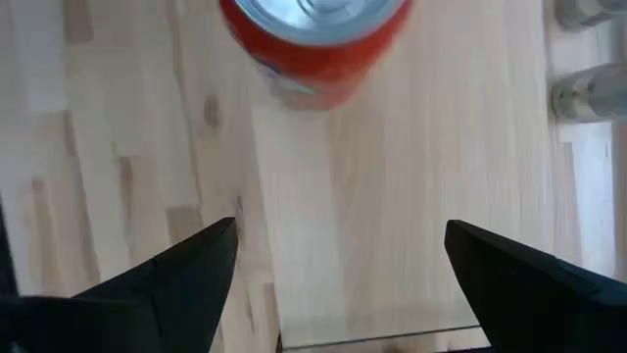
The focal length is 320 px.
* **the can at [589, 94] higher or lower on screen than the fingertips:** higher
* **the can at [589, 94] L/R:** right
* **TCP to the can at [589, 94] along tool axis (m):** 0.218
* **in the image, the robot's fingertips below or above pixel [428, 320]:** above
